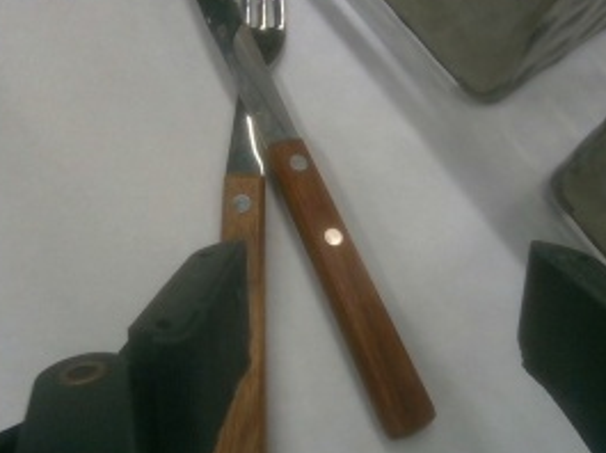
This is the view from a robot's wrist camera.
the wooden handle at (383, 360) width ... 1.5 cm
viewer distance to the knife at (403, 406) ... 14.2 cm
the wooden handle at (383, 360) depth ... 14.6 cm
